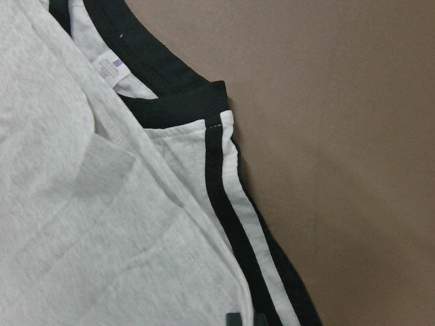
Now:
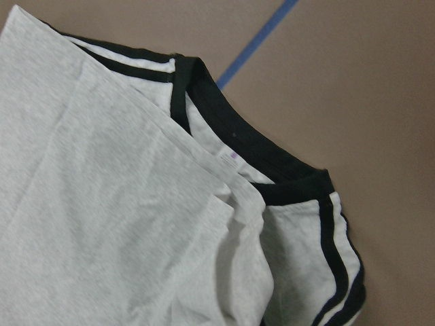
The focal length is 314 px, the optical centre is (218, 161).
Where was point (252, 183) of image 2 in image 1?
[130, 97]
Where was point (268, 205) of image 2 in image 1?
[145, 128]
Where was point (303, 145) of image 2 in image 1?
[202, 52]
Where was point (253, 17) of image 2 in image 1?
out of view
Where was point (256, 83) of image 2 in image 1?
out of view
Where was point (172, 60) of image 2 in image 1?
out of view
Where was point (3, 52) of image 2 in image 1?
out of view
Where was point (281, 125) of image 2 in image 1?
[178, 26]
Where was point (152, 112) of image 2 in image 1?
[27, 4]
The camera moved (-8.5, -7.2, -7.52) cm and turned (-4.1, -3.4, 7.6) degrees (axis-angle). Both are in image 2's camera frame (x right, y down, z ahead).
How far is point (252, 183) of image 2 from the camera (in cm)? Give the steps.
Match in image 1: (130, 97)
Lens distortion: small
With the camera's turn undone = (130, 97) rotated by (4.1, 3.4, -7.6) degrees = (139, 86)
Shift in x = 139 - 252 = -113 px
Pixels from centre = 139 - 218 = -79 px
Depth = (focal length * move right - pixels from centre * move ahead) / shift = (314 * (-8.5) - (-79) * (-7.52)) / (-113) = (-2669 - 594.08) / (-113) = -3263.08 / (-113) = 28.9 cm
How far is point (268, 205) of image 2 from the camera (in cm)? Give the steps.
Match in image 1: (145, 128)
Lens distortion: small
With the camera's turn undone = (145, 128) rotated by (4.1, 3.4, -7.6) degrees = (159, 114)
Shift in x = 159 - 268 = -109 px
Pixels from centre = 159 - 218 = -59 px
Depth = (focal length * move right - pixels from centre * move ahead) / shift = (314 * (-8.5) - (-59) * (-7.52)) / (-109) = (-2669 - 443.68) / (-109) = -3112.68 / (-109) = 28.6 cm
